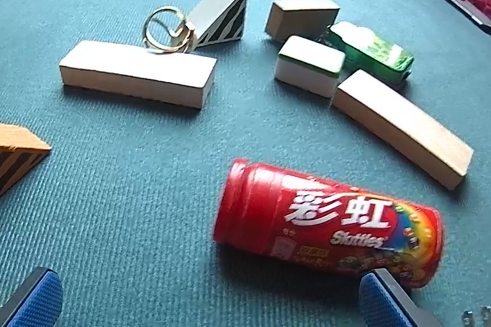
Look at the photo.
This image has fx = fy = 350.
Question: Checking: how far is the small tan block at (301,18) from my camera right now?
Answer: 9.0 in

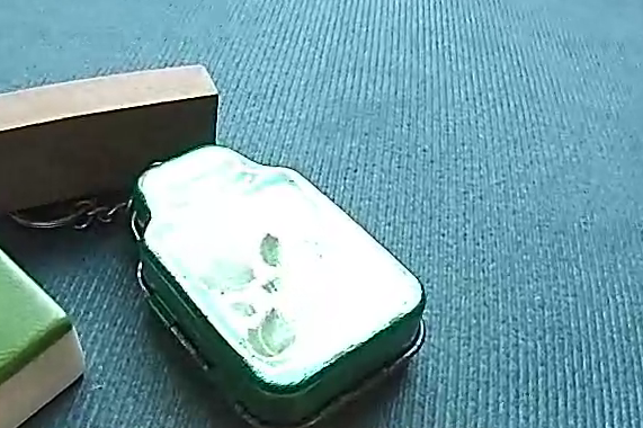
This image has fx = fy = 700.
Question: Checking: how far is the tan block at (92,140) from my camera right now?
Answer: 6.1 in

